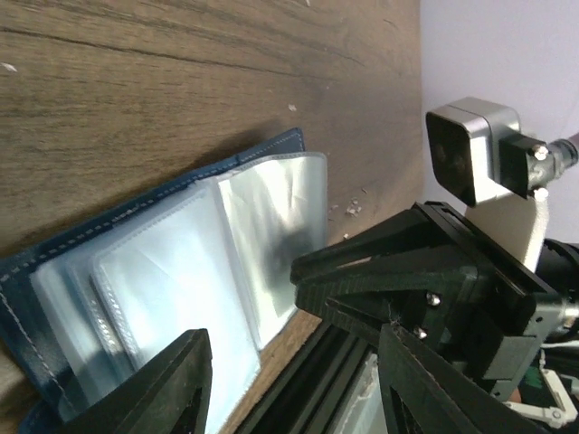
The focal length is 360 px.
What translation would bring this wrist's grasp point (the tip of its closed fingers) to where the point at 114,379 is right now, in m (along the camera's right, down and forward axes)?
(-0.055, 0.014, 0.011)

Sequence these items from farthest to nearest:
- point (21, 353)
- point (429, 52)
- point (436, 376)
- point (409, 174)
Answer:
point (429, 52), point (409, 174), point (21, 353), point (436, 376)

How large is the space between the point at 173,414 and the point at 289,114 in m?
0.183

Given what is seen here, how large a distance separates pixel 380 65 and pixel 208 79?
0.289 metres

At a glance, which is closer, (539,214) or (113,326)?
(113,326)

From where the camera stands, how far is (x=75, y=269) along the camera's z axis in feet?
0.313

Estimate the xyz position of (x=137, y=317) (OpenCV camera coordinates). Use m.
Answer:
(-0.049, 0.031, 0.111)

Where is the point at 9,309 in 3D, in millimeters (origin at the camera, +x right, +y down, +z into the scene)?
(-72, 23, 89)

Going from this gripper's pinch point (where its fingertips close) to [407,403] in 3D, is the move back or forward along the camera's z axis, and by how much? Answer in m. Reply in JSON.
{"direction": "back", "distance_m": 0.018}

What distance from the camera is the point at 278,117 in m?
0.207

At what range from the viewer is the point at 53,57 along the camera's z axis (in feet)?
0.330

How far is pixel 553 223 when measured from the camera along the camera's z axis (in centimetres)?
61.9

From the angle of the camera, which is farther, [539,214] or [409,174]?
[409,174]

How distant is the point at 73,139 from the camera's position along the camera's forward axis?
0.106 m

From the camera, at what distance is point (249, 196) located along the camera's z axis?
0.550ft

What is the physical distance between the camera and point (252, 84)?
0.185 metres

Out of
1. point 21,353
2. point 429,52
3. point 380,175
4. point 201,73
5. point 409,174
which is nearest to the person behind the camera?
point 21,353

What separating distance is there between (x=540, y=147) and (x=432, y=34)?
594 millimetres

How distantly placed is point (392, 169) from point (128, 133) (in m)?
0.373

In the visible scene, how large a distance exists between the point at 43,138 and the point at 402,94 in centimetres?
46.8

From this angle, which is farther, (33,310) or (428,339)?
(428,339)

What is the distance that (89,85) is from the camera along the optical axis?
110mm

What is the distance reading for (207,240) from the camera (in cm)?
13.8

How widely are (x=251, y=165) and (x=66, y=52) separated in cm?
8.2

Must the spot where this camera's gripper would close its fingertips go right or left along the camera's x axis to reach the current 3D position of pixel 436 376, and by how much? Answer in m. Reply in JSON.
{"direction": "right", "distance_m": 0.026}

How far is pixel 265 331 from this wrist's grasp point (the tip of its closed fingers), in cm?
9.2

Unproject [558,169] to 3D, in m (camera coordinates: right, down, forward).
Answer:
(0.104, -0.020, 0.138)
